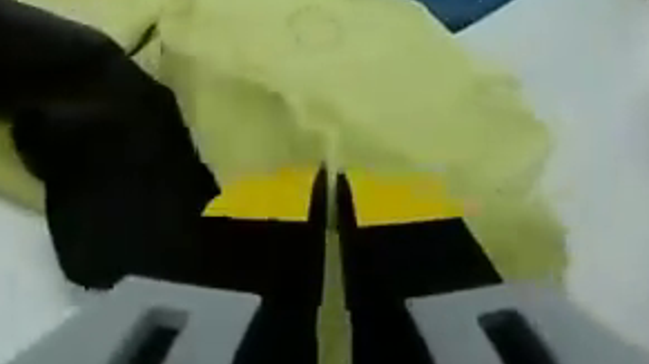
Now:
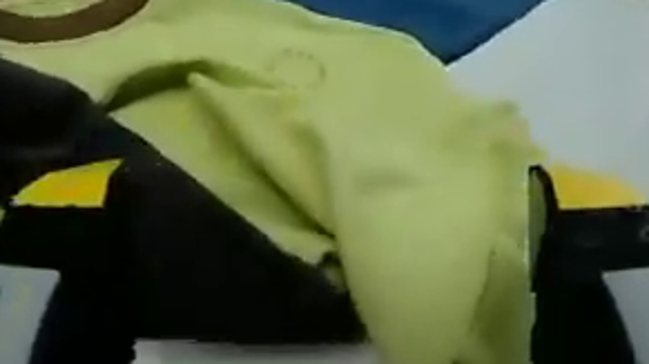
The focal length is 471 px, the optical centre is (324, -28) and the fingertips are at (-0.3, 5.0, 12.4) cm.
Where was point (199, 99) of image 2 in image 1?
[218, 52]
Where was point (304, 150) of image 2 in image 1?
[318, 112]
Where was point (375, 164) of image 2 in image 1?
[390, 128]
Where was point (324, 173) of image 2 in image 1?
[338, 137]
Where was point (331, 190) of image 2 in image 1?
[347, 152]
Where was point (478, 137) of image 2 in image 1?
[483, 107]
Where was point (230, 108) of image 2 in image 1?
[248, 63]
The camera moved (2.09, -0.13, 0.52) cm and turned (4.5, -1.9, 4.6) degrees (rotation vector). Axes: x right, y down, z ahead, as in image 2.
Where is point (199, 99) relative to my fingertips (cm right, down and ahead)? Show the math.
Match in image 1: (218, 52)
Lens distortion: too large to triangulate
Estimated depth ~ 21.1 cm
Right of the camera ~ -5.9 cm
Down from the camera ~ 6.0 cm
Offset = (right, down, depth) - fingertips = (-5.9, 6.0, 21.1) - (-0.3, 5.0, 12.4) = (-5.6, 1.0, 8.7) cm
If I closed now, would that point be between the fingertips? no
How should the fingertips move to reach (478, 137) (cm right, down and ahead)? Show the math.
Match in image 1: (483, 107)
Lens distortion: noticeable, but triangulation still works here
Without the rotation = (483, 107) rotated by (-4.5, 1.9, -4.6) degrees = (517, 135)
Shift in x = 517 - 478 = 39 px
Pixels from centre = 517 - 324 = 193 px
Depth = (focal length * move right - pixels from centre * move ahead) / shift = (471 * 2.09 - 193 * 0.52) / 39 = (984.39 - 100.36) / 39 = 884.03 / 39 = 22.7 cm
Right of the camera ~ 8.1 cm
Down from the camera ~ 8.6 cm
Offset = (right, down, depth) - fingertips = (8.1, 8.6, 22.7) - (-0.3, 5.0, 12.4) = (8.4, 3.6, 10.3) cm
If I closed now, would that point be between the fingertips? no
